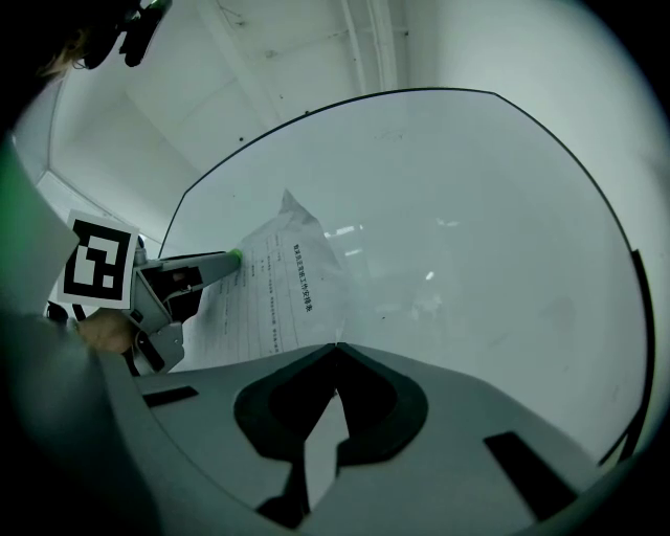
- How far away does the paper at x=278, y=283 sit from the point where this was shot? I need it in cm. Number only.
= 16.6
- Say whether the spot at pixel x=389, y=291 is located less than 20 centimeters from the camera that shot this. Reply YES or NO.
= YES
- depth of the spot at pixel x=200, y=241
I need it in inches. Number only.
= 10.6
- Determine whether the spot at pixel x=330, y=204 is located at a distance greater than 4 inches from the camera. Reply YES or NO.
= YES
